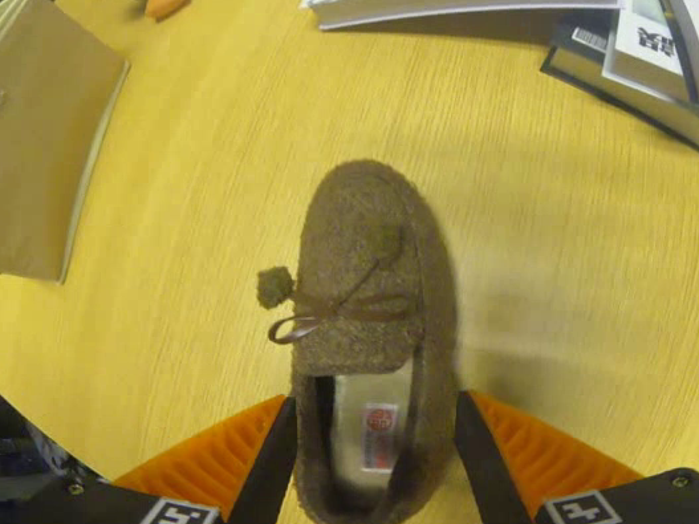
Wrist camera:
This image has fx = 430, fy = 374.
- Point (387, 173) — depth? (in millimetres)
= 235
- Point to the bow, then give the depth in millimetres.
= (329, 311), 205 mm
